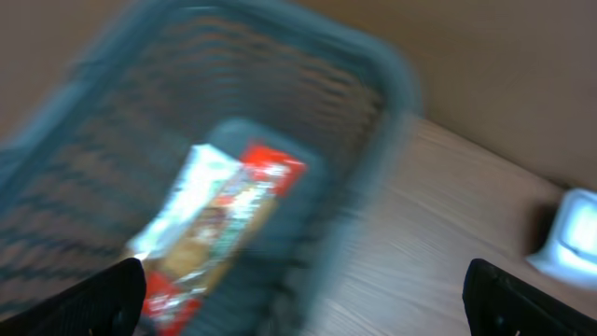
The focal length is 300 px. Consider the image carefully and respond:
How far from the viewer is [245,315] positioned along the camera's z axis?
0.441 m

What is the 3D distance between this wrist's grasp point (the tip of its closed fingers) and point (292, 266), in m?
0.386

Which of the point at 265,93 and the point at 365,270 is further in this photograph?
the point at 365,270

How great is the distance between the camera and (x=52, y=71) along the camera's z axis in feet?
1.992

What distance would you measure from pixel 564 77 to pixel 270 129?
0.422 m

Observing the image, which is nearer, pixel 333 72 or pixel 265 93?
pixel 333 72

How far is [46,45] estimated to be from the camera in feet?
2.060

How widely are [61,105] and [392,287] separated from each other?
0.494 meters

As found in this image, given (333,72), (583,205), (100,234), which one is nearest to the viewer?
(333,72)

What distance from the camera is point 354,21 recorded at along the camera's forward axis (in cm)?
49.9

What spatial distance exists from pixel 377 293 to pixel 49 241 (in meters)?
0.441

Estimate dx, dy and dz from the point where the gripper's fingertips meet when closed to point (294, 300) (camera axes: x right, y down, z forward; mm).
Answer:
(-4, 68, 138)

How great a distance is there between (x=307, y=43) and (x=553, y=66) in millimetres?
323

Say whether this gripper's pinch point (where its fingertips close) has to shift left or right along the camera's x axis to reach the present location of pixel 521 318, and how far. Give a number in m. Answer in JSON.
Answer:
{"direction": "right", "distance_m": 0.050}

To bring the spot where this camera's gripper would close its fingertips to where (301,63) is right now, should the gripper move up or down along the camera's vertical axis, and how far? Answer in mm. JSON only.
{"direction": "up", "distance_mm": 157}

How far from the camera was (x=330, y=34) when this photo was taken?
0.306m

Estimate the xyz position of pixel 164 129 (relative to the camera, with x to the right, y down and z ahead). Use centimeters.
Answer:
(-18.7, -5.4, 41.7)

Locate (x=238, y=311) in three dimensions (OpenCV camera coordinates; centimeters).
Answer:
(-9.1, 20.9, 44.3)

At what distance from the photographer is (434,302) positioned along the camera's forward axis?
18.95 inches

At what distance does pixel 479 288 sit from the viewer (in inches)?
3.22

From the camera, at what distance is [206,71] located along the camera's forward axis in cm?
42.6

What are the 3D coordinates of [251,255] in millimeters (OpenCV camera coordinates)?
(-76, 134, 471)

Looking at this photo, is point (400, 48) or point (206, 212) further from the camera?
point (400, 48)

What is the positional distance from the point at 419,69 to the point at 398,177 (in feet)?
0.622

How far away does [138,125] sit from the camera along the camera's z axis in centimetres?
37.0

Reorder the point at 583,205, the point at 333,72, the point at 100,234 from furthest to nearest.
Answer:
the point at 583,205
the point at 100,234
the point at 333,72

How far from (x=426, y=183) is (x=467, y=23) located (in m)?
0.265
